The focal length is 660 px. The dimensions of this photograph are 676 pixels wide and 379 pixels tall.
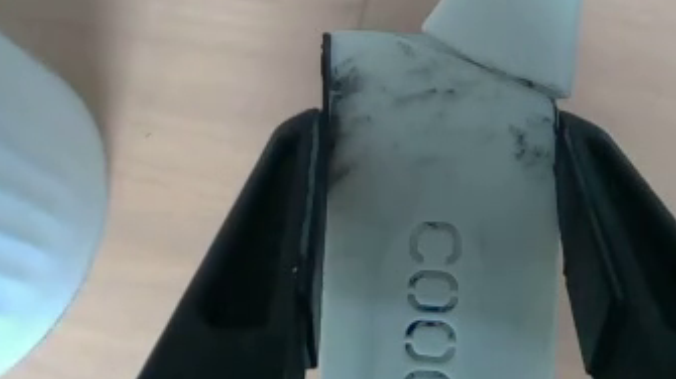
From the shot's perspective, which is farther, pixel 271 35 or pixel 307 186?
pixel 271 35

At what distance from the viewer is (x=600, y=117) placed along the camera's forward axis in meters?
0.297

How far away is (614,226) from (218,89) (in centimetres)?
25.4

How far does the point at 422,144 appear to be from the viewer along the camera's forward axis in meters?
0.124

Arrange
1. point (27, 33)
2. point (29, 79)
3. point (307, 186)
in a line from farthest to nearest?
point (27, 33) → point (29, 79) → point (307, 186)

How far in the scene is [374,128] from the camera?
0.126 m

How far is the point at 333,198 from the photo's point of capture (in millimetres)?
125

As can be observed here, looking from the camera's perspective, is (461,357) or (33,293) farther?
(33,293)

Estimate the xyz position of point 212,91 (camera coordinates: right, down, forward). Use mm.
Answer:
(-60, -48, 325)

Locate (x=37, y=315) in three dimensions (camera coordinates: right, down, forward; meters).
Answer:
(-0.120, 0.050, 0.277)

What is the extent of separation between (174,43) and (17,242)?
0.438ft

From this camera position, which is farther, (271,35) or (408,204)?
(271,35)

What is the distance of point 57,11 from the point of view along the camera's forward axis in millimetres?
348

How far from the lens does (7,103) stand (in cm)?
23.5

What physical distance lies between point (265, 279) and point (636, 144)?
0.810 ft

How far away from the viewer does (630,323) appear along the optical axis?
0.277 ft

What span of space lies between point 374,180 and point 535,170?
0.101 ft

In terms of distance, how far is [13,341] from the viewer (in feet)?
0.902

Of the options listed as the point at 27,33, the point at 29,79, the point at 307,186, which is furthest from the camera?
the point at 27,33

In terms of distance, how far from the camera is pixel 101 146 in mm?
312

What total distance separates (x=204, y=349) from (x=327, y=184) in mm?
51

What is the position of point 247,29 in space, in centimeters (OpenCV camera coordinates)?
(-4.5, -8.2, 33.4)

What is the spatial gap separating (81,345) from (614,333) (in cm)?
25.2
